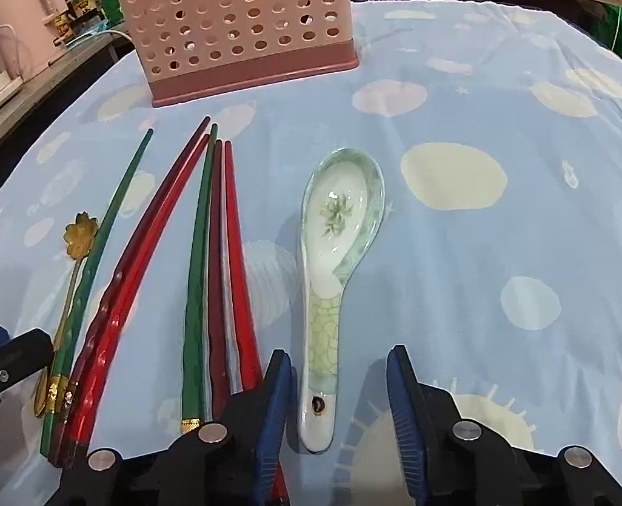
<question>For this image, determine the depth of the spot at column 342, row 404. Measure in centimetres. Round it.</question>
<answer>12cm</answer>
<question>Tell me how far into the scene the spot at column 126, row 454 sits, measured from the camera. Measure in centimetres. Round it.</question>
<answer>12cm</answer>
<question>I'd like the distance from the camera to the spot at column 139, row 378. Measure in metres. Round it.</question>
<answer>0.14m</answer>
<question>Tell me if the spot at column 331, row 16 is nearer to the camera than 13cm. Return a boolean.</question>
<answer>False</answer>
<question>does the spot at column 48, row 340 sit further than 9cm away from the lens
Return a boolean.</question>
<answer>True</answer>
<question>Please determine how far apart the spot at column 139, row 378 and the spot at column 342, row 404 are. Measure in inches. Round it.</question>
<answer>3in</answer>
